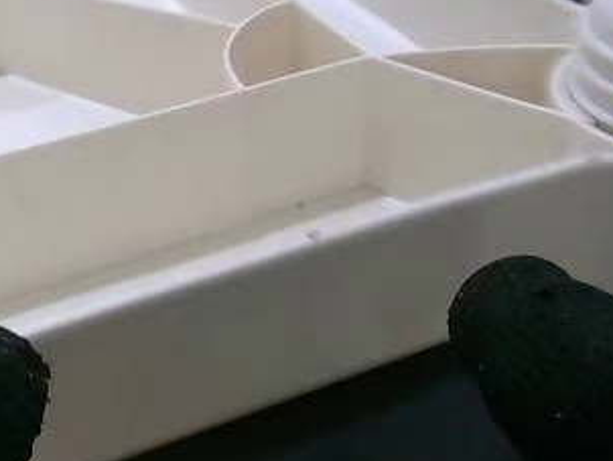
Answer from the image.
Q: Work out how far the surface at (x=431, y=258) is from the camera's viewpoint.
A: 12.9 centimetres
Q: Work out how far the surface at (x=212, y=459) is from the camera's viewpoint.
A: 13.9 centimetres
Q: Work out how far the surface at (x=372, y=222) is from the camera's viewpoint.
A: 12.3 centimetres
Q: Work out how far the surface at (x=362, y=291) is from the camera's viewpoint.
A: 12.7 centimetres
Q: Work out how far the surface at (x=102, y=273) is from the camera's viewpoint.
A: 16.8 centimetres
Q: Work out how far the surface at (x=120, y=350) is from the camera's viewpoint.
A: 11.3 centimetres
